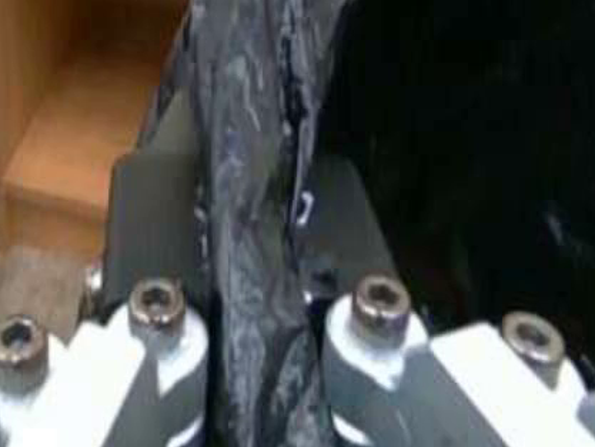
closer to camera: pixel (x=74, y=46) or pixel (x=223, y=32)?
pixel (x=223, y=32)

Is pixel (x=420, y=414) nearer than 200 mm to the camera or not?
yes

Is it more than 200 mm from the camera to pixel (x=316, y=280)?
no

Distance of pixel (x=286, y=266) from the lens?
101 mm

